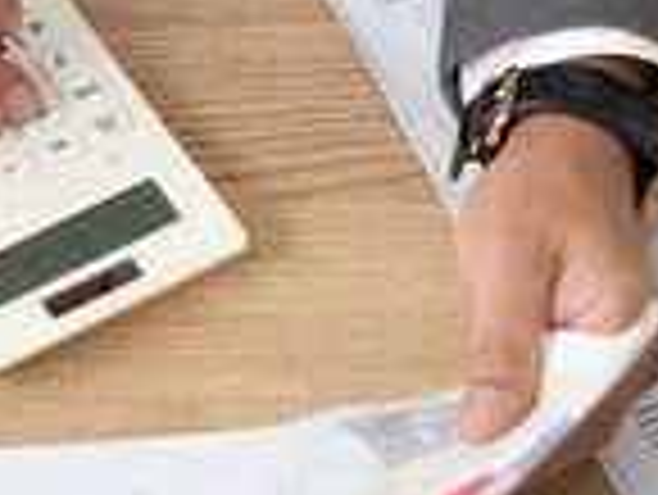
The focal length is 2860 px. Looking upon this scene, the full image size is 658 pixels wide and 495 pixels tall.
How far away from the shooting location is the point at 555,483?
1.02 meters

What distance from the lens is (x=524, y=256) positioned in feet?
3.35

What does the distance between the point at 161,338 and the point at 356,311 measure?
0.07 metres

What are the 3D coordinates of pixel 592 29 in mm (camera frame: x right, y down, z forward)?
(97, -81, 1087)

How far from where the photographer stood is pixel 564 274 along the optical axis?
1.02 metres

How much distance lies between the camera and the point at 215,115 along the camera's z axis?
1113 mm

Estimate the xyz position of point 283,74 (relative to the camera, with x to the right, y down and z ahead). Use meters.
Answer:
(-0.02, -0.07, 1.13)

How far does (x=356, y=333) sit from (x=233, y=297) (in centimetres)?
5

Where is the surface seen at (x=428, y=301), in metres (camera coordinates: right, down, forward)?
(0.04, 0.02, 1.07)

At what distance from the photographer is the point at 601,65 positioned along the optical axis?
1090 millimetres

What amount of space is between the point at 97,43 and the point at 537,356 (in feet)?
0.77

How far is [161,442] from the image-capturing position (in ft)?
3.38

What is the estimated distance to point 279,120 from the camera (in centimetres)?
111

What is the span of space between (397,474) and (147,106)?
218 mm

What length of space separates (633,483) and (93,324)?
0.66 ft

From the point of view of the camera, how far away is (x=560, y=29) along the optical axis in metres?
1.09

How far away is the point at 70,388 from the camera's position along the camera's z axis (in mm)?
1048
